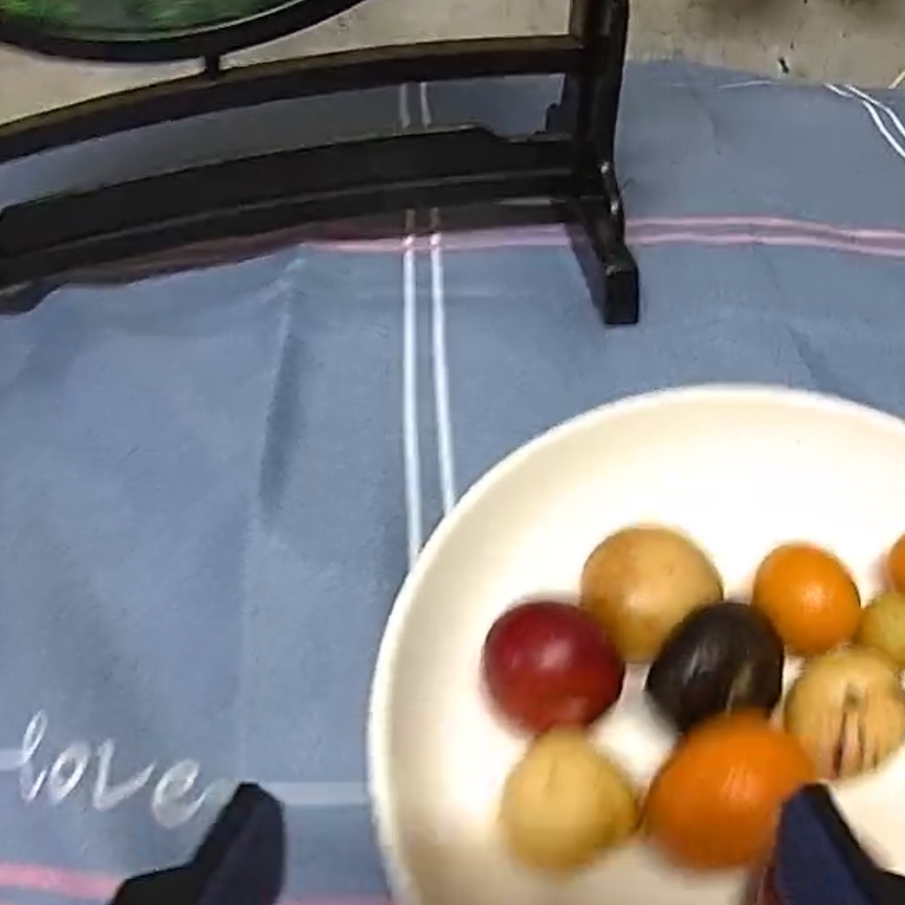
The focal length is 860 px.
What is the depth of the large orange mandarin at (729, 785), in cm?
22.3
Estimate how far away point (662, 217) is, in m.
0.413
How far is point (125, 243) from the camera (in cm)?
36.0
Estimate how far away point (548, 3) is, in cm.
85.6
